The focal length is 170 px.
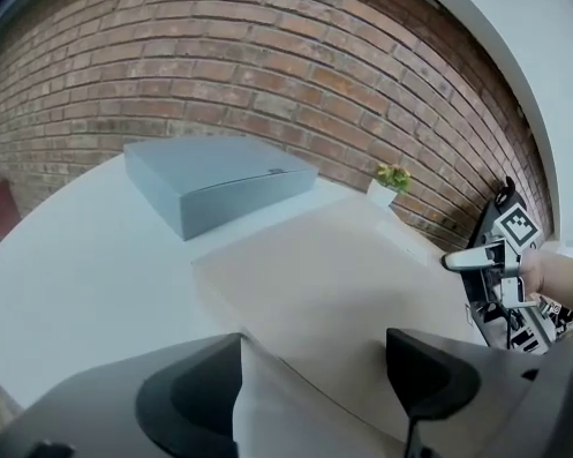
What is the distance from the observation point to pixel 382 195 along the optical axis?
1.539 ft

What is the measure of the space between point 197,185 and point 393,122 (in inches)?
21.94

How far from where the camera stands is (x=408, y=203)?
1.927ft

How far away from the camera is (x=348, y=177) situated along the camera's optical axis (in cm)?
54.4

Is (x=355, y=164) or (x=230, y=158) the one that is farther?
(x=355, y=164)

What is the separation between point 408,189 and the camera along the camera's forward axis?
0.554m

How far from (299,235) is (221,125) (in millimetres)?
487

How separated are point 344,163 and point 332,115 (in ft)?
0.480

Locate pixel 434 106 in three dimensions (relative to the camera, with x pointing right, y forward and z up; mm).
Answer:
(445, 380, 410)

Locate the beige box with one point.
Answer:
[330, 288]

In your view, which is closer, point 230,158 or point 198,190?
point 198,190

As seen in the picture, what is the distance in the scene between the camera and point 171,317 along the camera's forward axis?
0.409 ft

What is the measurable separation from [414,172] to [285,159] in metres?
0.484

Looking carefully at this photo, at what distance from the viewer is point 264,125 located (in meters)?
0.462

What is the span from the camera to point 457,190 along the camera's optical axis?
53.3 centimetres

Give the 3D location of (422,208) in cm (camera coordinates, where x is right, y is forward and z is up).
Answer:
(56.1, 59.5, 10.1)

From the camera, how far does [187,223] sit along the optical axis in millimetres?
185

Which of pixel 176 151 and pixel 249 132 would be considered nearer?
pixel 176 151

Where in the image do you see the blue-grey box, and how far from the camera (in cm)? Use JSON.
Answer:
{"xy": [217, 182], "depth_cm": 20.0}
